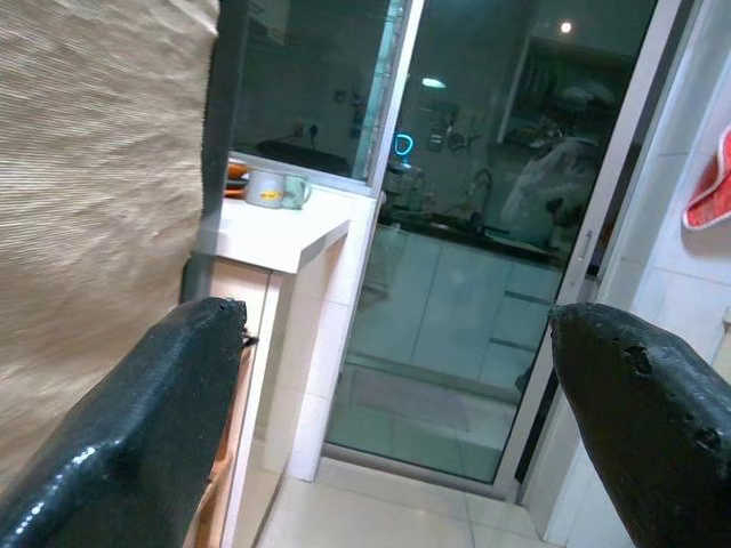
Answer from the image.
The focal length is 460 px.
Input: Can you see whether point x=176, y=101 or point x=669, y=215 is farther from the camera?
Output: Point x=669, y=215
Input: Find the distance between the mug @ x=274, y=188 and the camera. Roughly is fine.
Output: 977 millimetres
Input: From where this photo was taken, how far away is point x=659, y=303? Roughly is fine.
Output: 1073 millimetres
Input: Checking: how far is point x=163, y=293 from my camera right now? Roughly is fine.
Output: 388 millimetres
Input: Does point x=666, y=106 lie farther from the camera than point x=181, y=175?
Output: Yes
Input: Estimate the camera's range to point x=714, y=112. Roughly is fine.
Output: 966 millimetres
